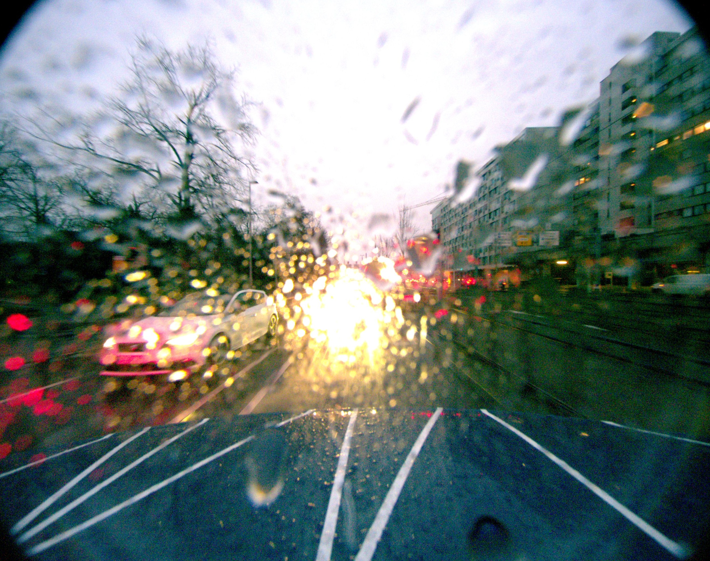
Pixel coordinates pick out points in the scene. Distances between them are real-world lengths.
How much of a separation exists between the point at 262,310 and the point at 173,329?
2.32 meters

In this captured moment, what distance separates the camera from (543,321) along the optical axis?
8.53 metres

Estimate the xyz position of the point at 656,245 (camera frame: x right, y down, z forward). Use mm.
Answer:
(33815, -4256, 28073)

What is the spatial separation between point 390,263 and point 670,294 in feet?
81.4

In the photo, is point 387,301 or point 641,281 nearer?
point 387,301

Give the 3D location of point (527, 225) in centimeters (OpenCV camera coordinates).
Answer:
(2067, -700, 3011)

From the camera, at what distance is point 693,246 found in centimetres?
2502

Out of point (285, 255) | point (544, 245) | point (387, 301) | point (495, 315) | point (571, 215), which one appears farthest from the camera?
point (571, 215)

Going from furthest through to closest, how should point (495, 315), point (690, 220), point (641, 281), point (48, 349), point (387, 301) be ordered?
point (690, 220), point (641, 281), point (387, 301), point (495, 315), point (48, 349)

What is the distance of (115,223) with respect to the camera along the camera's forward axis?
4017cm

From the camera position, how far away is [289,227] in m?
27.0

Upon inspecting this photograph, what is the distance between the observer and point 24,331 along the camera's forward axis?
9327 mm

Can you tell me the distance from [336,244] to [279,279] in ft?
122

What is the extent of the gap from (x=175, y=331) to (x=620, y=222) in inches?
2428

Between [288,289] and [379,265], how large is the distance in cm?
1439

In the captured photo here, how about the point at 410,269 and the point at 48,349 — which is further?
the point at 410,269

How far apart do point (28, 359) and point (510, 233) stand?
119 feet

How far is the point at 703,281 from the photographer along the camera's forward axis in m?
19.9

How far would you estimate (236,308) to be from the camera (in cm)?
548

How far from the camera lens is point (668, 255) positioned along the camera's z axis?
28452mm

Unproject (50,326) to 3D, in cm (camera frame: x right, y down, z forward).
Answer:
(-1271, 178, 1035)

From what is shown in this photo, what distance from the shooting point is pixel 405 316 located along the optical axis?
34.9ft

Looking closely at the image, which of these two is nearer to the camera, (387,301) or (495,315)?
(495,315)
